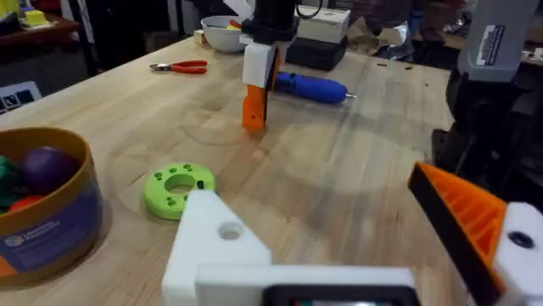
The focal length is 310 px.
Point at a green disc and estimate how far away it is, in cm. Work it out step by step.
Pixel: (189, 175)
Opposite edges: (149, 209), (201, 166)
Size in the image = √((201 − 149)² + (209 − 166)²) = 67 px
True size ≈ 8.5 cm
Depth = focal length × true size / size in the image = 310 × 8.5 / 67 = 39.3 cm
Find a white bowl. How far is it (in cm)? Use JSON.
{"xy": [221, 37], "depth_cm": 81.2}
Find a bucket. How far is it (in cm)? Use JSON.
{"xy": [49, 230], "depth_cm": 26.5}
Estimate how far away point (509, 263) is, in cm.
13.3
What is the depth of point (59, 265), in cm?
29.2
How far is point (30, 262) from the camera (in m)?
0.269
